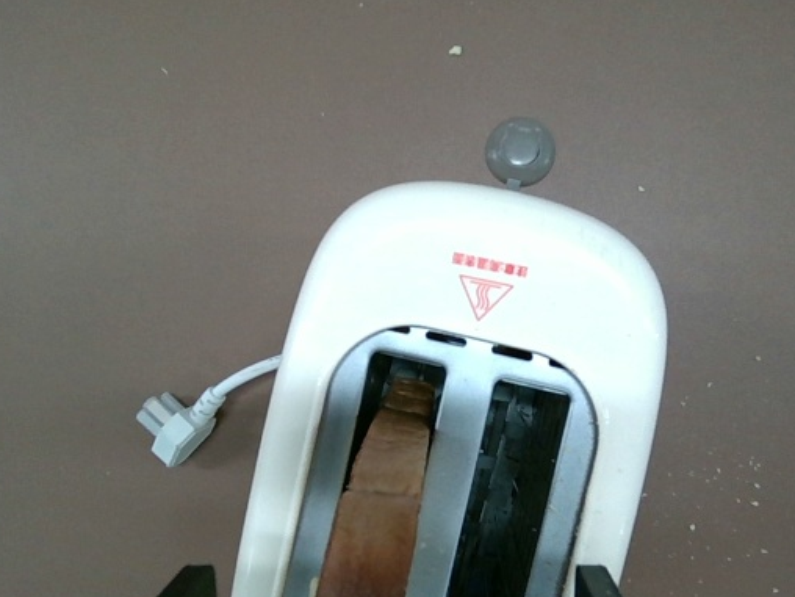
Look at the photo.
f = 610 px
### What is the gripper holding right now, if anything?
Nothing that can be seen

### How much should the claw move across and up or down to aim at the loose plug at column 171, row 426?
I'd say 138 mm to the left and 3 mm up.

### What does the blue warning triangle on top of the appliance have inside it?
The triangle is red, not blue, and it has wavy lines inside it.

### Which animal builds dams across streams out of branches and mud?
The beaver

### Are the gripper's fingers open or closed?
The gripper is open, with its two dark fingertips far apart.

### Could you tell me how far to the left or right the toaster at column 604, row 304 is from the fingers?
Maybe 64 mm to the right.

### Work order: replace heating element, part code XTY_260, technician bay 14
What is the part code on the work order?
XTY_260

